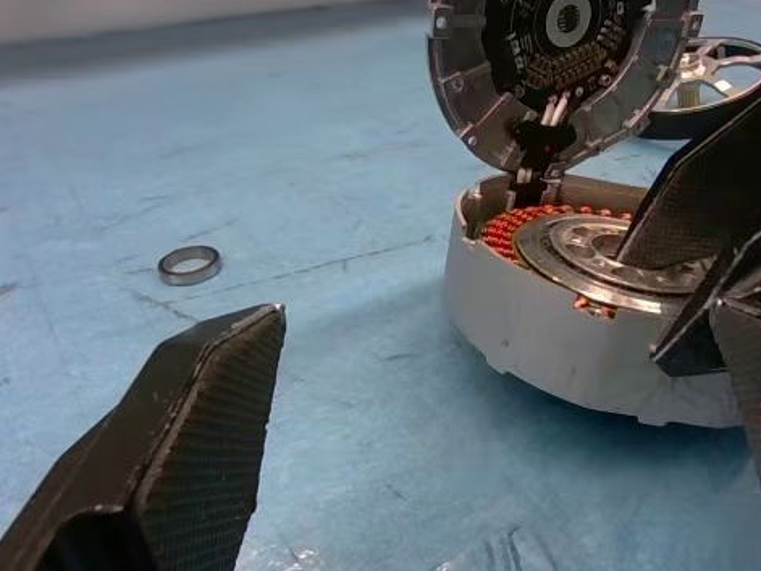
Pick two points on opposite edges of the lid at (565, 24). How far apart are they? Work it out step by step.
Actual size ≈ 7.3 cm
Edge pixels: (432, 24), (698, 24)
Size in pixels = 698 - 432 = 266 px
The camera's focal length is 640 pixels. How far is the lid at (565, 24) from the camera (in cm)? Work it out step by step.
Depth = focal length · actual size / size in pixels = 640 · 7.3 / 266 = 17.6 cm
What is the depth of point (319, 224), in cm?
25.1
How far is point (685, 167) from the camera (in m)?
0.152
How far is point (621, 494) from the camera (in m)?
0.142
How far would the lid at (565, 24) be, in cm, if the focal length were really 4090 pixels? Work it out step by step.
Depth = focal length · actual size / size in pixels = 4090 · 7.3 / 266 = 112.2 cm
